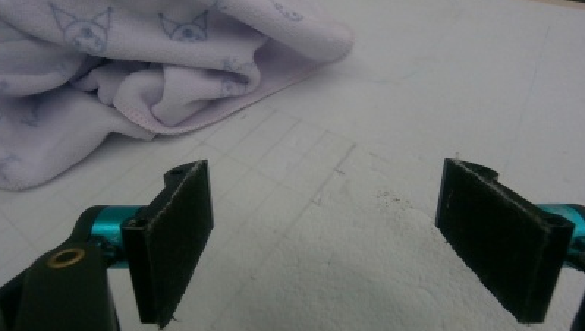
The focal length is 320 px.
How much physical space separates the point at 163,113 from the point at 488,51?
0.794 feet

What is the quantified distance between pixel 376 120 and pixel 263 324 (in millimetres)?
133

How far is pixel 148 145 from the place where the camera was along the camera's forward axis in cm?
19.3

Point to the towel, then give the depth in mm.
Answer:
[128, 57], 174 mm

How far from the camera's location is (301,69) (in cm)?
23.6

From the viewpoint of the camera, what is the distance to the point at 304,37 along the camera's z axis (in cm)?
19.0

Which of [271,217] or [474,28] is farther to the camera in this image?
[474,28]

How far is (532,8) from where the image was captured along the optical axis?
29.2 cm

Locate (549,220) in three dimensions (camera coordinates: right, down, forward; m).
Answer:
(0.052, 0.011, 0.064)

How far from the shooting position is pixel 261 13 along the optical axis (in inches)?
6.92

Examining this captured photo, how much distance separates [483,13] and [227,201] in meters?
0.289

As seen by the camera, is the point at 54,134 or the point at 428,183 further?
the point at 54,134

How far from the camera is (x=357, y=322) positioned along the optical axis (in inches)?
4.76

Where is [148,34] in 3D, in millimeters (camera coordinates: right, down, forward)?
(-79, -72, 174)

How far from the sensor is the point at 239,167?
17.7 cm

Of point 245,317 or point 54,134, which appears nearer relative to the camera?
point 245,317

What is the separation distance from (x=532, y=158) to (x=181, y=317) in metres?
0.191

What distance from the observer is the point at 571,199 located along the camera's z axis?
0.153 meters
